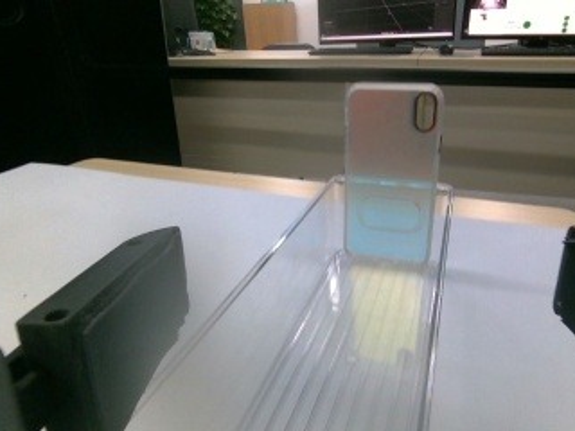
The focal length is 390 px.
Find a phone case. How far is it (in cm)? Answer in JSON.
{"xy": [396, 112], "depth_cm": 29.2}
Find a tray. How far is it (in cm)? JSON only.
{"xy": [308, 356], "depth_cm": 24.8}
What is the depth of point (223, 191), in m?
0.496
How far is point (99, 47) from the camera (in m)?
1.287
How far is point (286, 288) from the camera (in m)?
0.250
